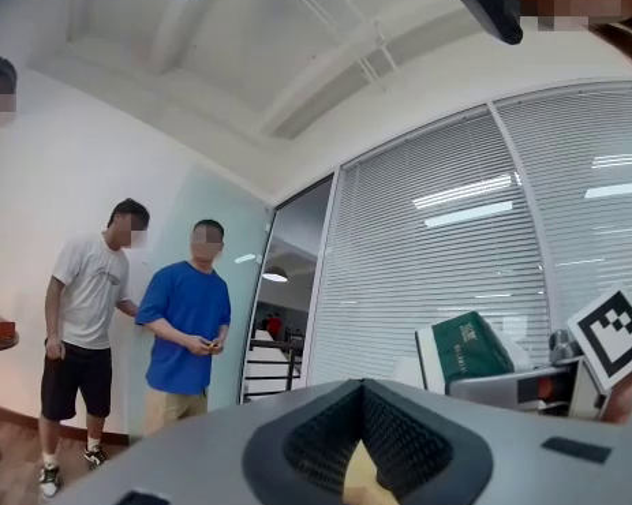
How far back from the lens is the packet seen at (472, 348)? I need it in metres.
approximately 0.15 m
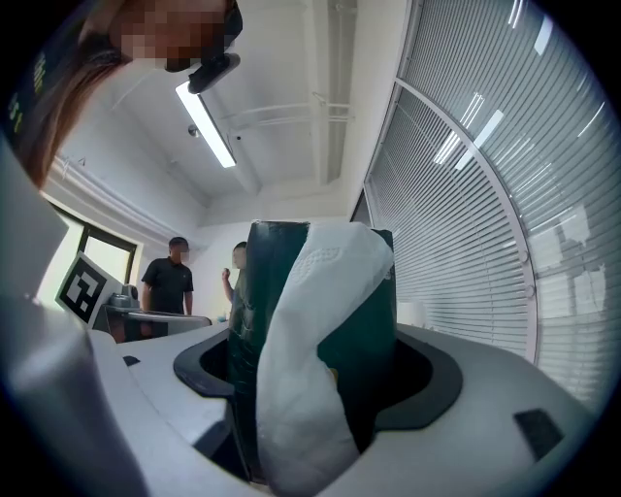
How far back from the lens is the surface at (350, 145)? I need it in metres.
approximately 1.84 m
